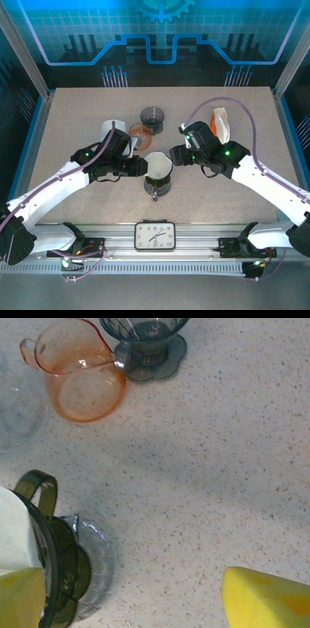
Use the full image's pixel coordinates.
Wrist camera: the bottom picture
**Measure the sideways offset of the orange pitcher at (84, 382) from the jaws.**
For the orange pitcher at (84, 382): 65mm to the left.

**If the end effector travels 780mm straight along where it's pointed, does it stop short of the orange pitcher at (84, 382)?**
no

